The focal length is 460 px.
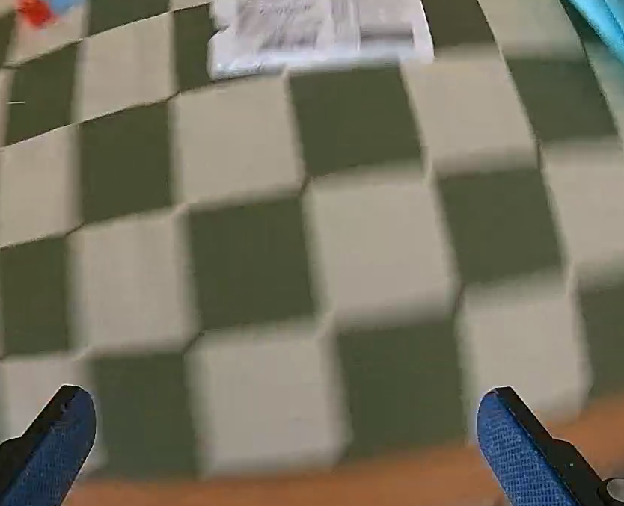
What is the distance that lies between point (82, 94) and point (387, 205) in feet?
0.69

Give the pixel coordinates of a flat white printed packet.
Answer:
(319,25)

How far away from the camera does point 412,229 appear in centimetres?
24.3

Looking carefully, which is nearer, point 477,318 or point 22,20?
point 477,318

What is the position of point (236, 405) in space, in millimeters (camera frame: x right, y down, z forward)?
(-39, 80, 229)

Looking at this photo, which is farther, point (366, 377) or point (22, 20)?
point (22, 20)

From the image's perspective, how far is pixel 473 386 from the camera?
0.23 m

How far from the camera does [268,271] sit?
241mm

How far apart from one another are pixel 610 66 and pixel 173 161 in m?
0.31

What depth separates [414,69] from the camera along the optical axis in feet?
0.86

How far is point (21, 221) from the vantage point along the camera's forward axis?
0.25 metres

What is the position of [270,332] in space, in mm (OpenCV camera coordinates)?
(-21, 41, 236)

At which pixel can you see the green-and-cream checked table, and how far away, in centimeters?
[245,230], 24.6 centimeters

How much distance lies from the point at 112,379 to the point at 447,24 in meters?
0.30

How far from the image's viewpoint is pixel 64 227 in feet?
0.82

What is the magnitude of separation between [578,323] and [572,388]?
3.7 cm

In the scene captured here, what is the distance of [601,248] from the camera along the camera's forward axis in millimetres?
237

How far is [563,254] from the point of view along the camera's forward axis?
23.8 centimetres
